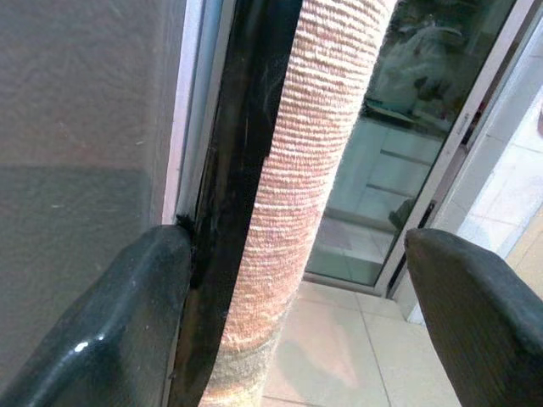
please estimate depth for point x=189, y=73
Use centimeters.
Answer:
8.6 cm.
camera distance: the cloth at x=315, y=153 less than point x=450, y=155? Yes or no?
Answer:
Yes.
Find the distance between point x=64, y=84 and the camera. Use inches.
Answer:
3.2 in.
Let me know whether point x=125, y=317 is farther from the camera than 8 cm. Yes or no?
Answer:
No.
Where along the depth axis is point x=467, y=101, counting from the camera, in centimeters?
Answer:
113.8 cm.
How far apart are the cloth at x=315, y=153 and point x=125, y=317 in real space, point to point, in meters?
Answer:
0.057 m.
